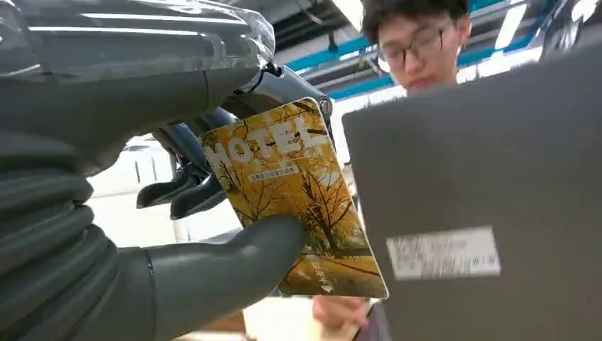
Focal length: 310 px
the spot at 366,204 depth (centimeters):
22.7
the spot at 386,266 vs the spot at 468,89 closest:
spot at 468,89
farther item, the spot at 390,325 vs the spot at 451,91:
spot at 390,325
